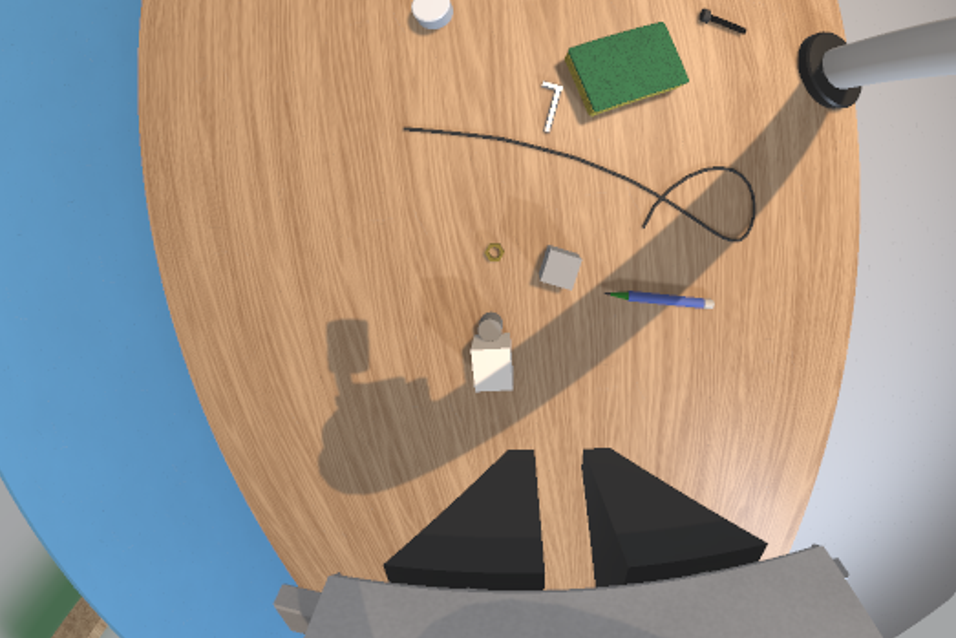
Query: Sideways, where's the cylinder at (490, 326) compared to the fingertips? I need it in millimeters.
Result: Close to 37 mm to the left.
Query: Sideways, where's the pen compared to the fingertips? I need it in millimeters.
Result: Close to 134 mm to the right.
Query: Sideways, where's the spot at pixel (419, 346) compared to the fingertips? I need it in millimeters.
Result: Close to 114 mm to the left.
Query: Sideways, where's the block at (492, 364) compared to the fingertips? I need it in millimeters.
Result: Close to 35 mm to the left.
Query: Sideways, where's the block at (560, 267) compared to the fingertips? I need it in millimeters.
Result: Close to 26 mm to the right.
Query: Sideways, where's the spot at pixel (618, 364) compared to the fingertips? I need it in millimeters.
Result: Close to 94 mm to the right.
Query: Need to align with the cylinder at (432, 8): what's my horizontal and vertical correction? I need it in millimeters.
Result: Slide 88 mm to the left and 230 mm up.
